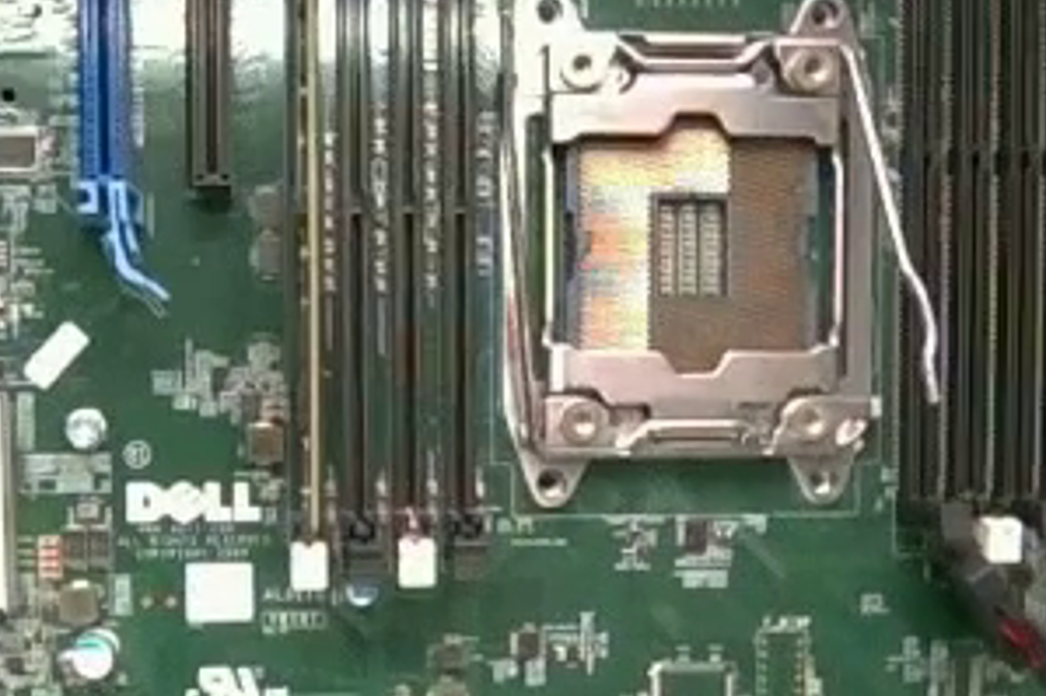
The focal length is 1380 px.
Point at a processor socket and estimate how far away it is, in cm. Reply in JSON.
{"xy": [683, 187], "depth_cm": 27.5}
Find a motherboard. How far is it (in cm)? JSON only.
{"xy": [453, 222], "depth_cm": 27.2}
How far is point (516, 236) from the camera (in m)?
0.271
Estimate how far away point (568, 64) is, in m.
0.269
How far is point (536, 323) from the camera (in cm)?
27.6
